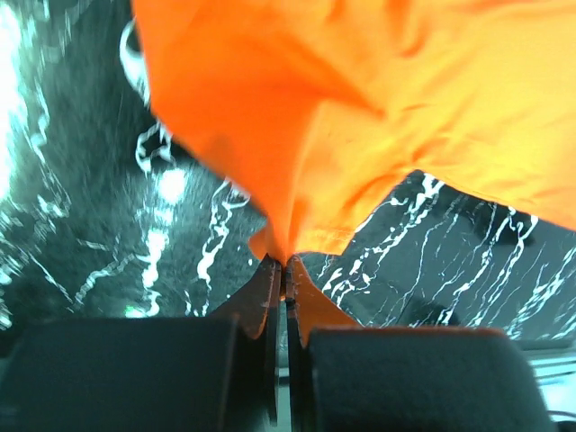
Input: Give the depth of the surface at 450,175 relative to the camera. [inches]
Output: about 11.0 in
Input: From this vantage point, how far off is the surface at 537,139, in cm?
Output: about 30.9 cm
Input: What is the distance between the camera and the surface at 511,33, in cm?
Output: about 24.7 cm
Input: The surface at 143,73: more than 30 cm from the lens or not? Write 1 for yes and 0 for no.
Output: 0
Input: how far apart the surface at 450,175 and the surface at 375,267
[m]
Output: about 0.097 m
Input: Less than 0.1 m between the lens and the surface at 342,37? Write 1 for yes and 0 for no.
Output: 0
